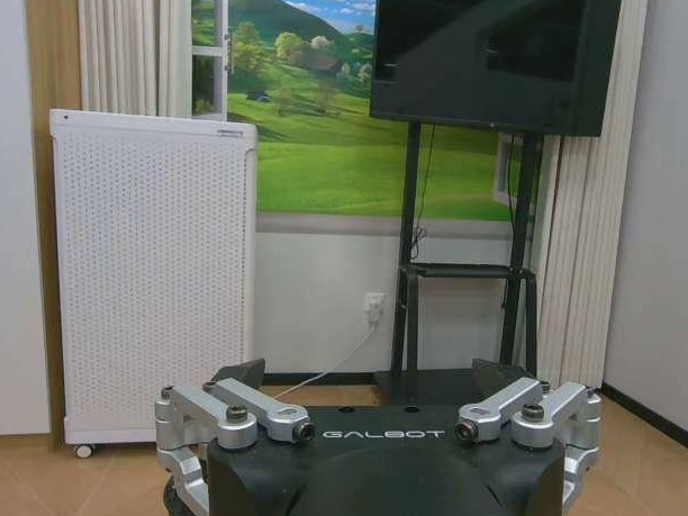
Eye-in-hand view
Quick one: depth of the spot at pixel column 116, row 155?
About 4.1 feet.
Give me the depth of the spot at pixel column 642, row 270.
About 6.1 feet.
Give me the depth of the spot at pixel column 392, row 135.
About 6.2 feet.
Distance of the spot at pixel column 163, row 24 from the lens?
About 5.2 feet.
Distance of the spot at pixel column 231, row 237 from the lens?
About 4.4 feet.
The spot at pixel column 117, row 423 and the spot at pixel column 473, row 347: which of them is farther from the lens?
The spot at pixel column 473, row 347.
